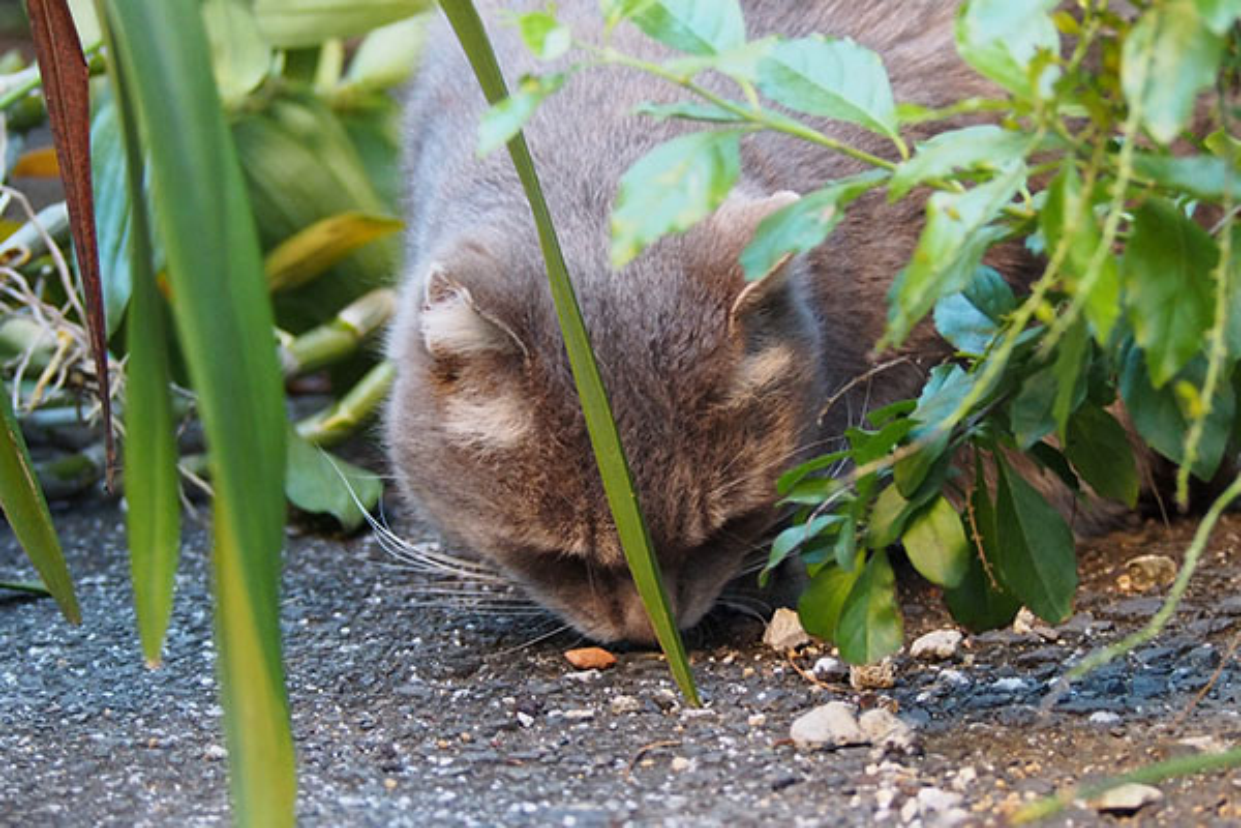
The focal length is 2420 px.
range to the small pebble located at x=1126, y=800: 562 mm
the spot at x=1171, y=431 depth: 571 mm
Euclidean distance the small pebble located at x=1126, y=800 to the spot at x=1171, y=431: 87 mm
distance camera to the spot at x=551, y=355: 677 mm
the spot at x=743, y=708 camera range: 651 mm
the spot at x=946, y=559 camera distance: 605 mm
